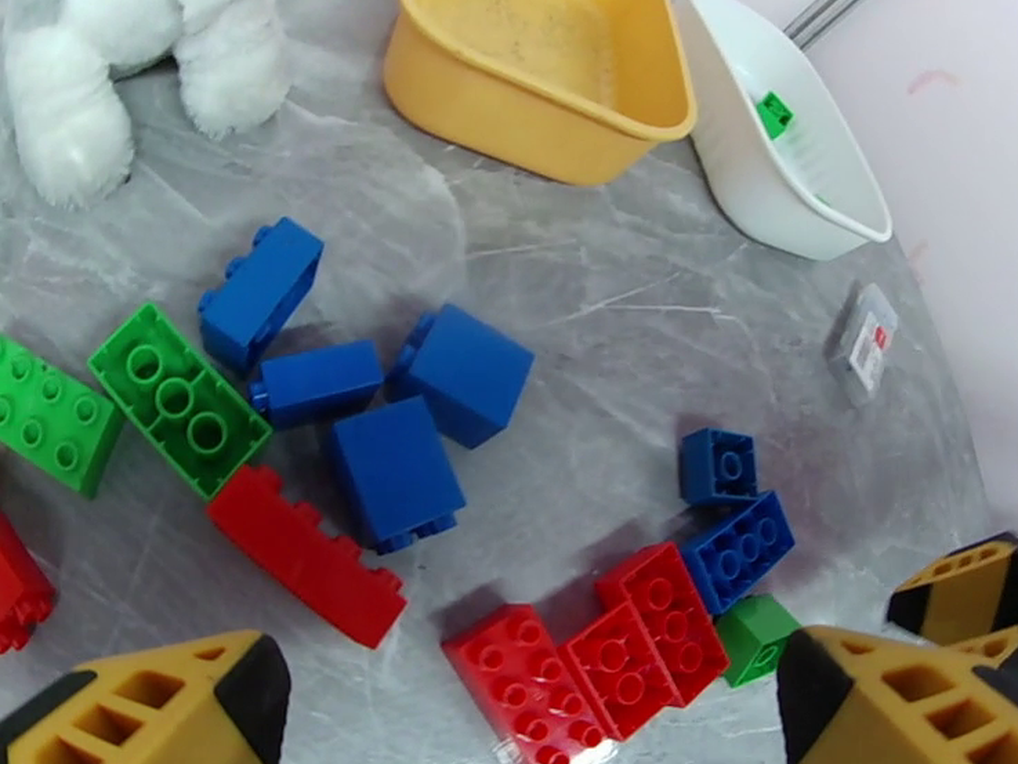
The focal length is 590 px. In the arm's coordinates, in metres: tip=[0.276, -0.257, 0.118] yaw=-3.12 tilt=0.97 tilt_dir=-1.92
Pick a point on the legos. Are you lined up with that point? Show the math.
Legos: at (394, 470)
Where the gripper would land if lowered vertically: (389, 637)
Error right in the picture ≈ -0.009 m
Error up in the picture ≈ 0.052 m
Picture right, in the arm's axes = (cos(yaw), sin(yaw)) = (cos(-3.12), sin(-3.12)) = (-1.000, -0.022)
Picture up, in the arm's axes = (-sin(yaw), cos(yaw)) = (0.022, -1.000)
Move = error right × picture right + error up × picture up = -0.009 × (-1.000, -0.022) + 0.052 × (0.022, -1.000) = (0.010, -0.052) m
Goal = tip + move = (0.276, -0.257) + (0.010, -0.052) = (0.286, -0.309) m
Distance to move = √(0.010² + (-0.052)²) = 0.053 m
Lined up (within 0.02 m)? 0.053 ≥ 0.02, so no
